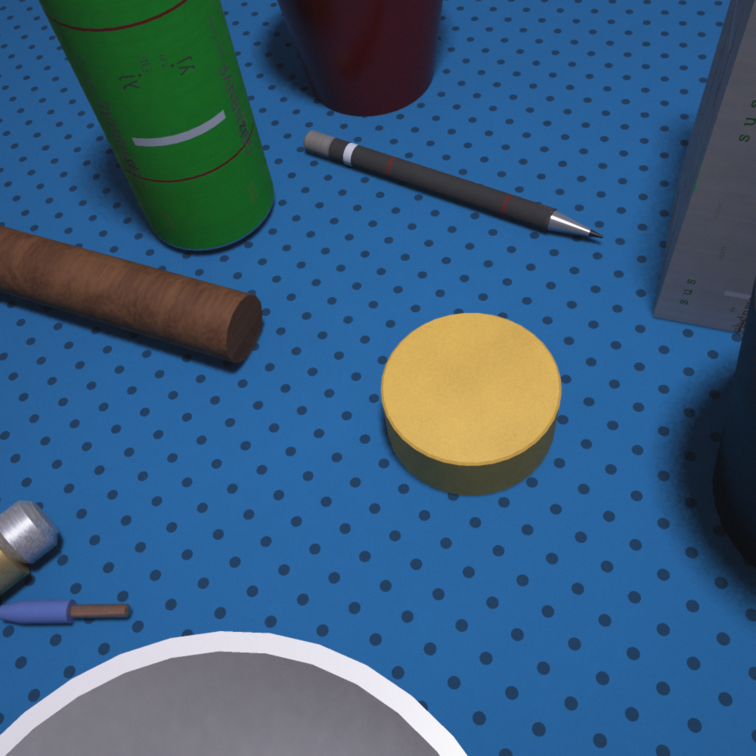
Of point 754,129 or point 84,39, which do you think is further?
point 84,39

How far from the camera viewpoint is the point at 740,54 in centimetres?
18.9

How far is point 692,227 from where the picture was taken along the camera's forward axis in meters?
0.24

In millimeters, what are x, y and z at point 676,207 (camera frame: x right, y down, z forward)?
(107, -61, 284)

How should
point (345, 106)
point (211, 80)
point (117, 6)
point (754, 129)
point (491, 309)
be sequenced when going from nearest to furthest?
1. point (754, 129)
2. point (117, 6)
3. point (211, 80)
4. point (491, 309)
5. point (345, 106)

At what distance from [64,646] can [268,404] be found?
3.87 inches

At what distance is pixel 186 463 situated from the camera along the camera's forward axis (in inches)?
10.47

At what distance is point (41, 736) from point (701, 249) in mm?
217

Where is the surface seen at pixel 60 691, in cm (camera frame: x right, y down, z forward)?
(-4.8, 4.7, 12.0)

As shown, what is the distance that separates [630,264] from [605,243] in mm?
13

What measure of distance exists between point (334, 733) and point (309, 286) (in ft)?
0.61

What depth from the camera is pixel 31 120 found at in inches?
14.68

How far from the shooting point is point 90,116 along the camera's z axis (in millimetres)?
370

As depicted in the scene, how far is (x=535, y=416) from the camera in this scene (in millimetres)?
236

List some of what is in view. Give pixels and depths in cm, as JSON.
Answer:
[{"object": "cylinder", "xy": [471, 403], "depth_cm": 24.1}, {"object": "plug", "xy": [59, 611], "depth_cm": 23.5}]

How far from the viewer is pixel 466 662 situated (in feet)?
0.73

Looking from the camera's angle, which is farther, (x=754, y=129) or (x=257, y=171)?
(x=257, y=171)

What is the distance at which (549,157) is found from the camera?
1.068ft
